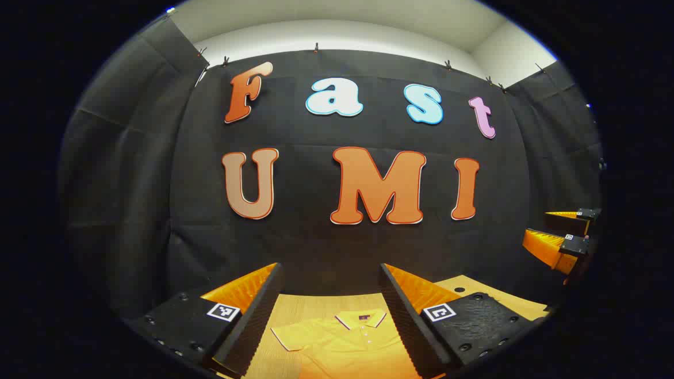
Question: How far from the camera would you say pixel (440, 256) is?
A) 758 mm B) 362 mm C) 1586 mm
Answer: A)

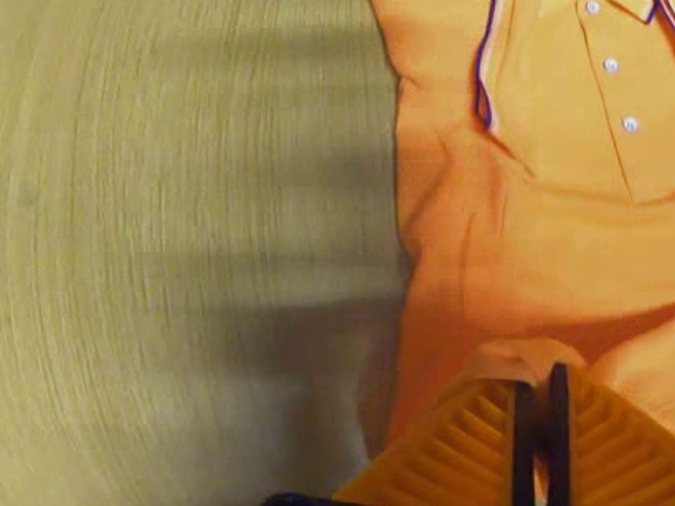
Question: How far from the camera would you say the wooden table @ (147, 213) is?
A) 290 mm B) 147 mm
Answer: A)

